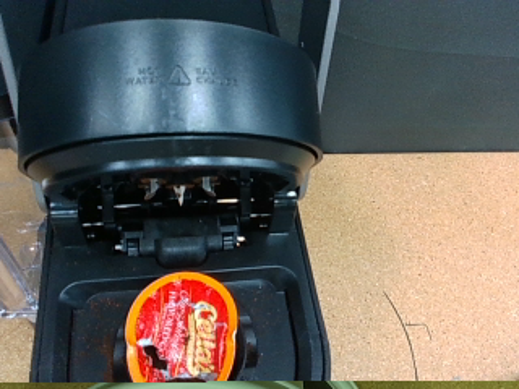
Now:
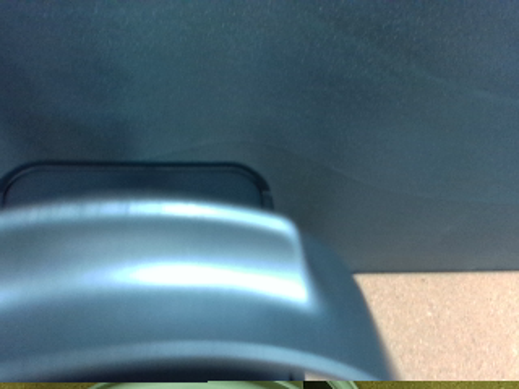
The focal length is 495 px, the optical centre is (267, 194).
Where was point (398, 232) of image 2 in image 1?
[390, 96]
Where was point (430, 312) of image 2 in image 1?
[425, 181]
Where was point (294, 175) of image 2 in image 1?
[295, 38]
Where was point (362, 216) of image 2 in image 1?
[357, 78]
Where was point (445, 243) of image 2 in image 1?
[434, 110]
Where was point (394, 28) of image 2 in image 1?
out of view
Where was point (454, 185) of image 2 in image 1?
[432, 33]
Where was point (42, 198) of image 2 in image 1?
out of view
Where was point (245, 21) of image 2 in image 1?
out of view
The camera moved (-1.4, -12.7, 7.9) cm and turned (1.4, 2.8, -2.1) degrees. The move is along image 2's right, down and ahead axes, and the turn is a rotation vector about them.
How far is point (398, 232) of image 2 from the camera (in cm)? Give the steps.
Same point in image 1: (390, 96)
Lens distortion: small
Without the rotation = (390, 96) rotated by (-1.4, -2.8, 2.1) degrees = (367, 114)
Parallax in y = 114 - 232 = -118 px
Pixels from centre = 114 - 194 = -80 px
Depth = (focal length * move down - pixels from centre * move ahead) / parallax = (495 * (-12.7) - (-80) * 7.9) / (-118) = (-6286.5 - (-632)) / (-118) = -5654.5 / (-118) = 47.9 cm
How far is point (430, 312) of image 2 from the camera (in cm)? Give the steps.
Same point in image 1: (425, 181)
Lens distortion: small
Without the rotation = (425, 181) rotated by (-1.4, -2.8, 2.1) degrees = (399, 198)
Parallax in y = 198 - 312 = -114 px
Pixels from centre = 198 - 194 = 4 px
Depth = (focal length * move down - pixels from centre * move ahead) / parallax = (495 * (-12.7) - 4 * 7.9) / (-114) = (-6286.5 - 31.6) / (-114) = -6318.1 / (-114) = 55.4 cm
